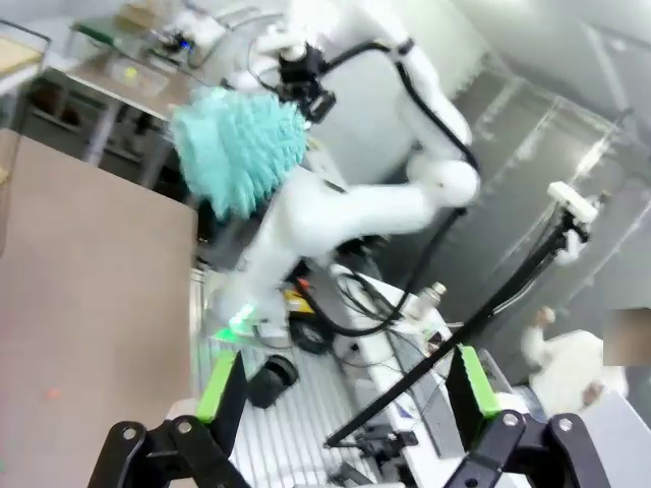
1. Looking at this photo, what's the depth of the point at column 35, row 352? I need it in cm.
Estimated at 40.5 centimeters.
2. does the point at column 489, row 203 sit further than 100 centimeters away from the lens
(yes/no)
yes
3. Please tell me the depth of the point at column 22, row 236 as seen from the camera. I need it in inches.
20.9 inches, roughly.
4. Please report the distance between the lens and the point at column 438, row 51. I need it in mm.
The point at column 438, row 51 sits about 2492 millimeters away.
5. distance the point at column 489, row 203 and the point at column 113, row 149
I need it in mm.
Best guess: 2595 millimeters.
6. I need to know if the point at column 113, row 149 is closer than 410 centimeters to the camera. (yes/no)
yes
